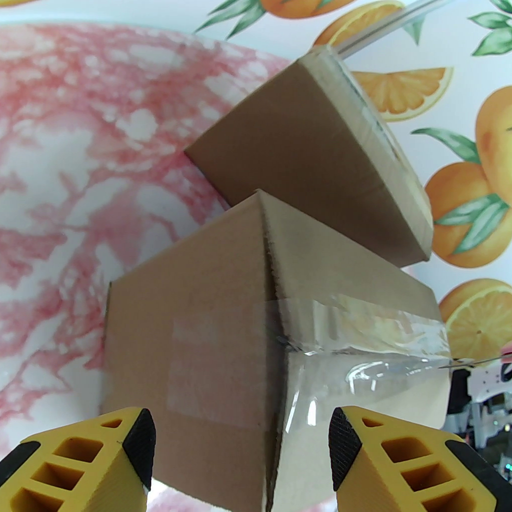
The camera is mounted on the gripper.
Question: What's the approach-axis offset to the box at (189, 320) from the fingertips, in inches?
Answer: Roughly 2.4 in.

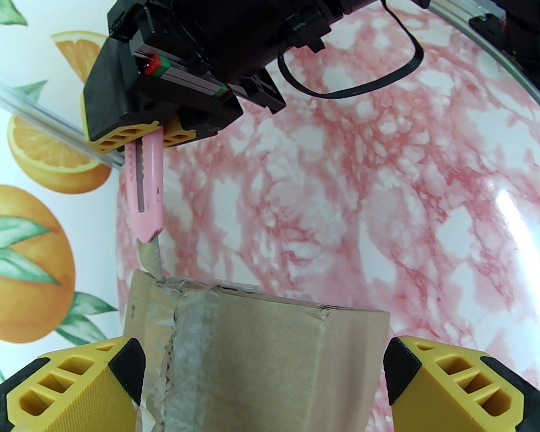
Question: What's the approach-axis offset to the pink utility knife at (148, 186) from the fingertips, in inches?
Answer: Roughly 2.7 in.

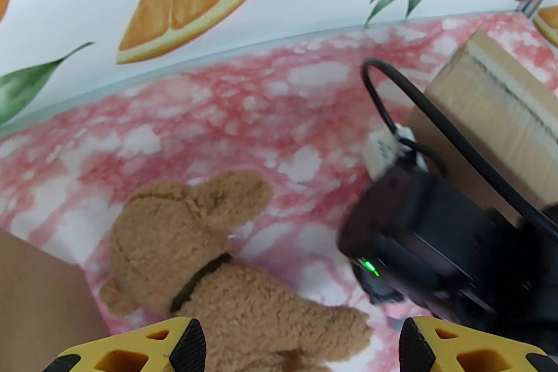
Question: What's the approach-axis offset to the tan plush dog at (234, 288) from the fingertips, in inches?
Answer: Roughly 4.6 in.

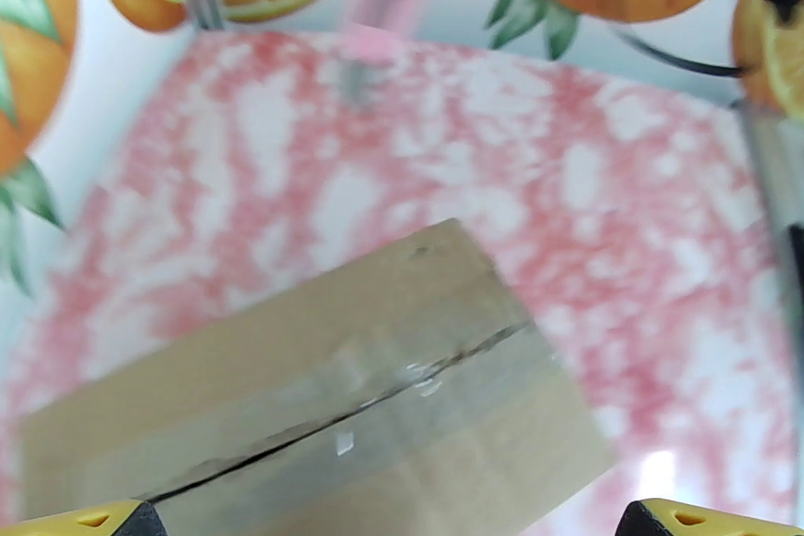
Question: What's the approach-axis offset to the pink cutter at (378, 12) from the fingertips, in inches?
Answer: Roughly 6.3 in.

